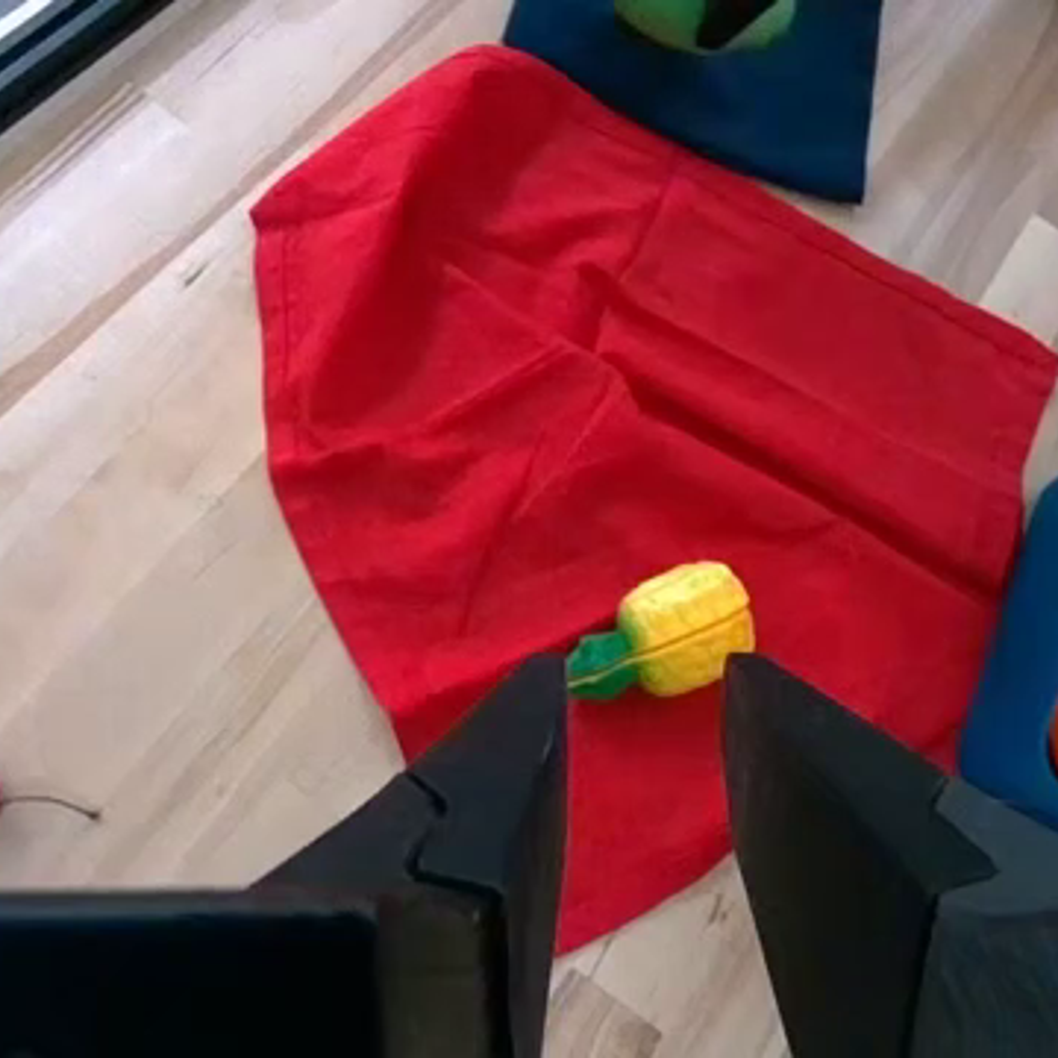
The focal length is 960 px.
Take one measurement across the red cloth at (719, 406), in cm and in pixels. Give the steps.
True size ≈ 37.7 cm
Edge pixels: (265, 399), (1038, 412)
Size in the image = sqrt((1038 - 265)^2 + (412 - 399)^2) = 773 px
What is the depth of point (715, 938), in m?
0.377
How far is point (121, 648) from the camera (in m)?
0.364
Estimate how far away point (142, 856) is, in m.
0.344
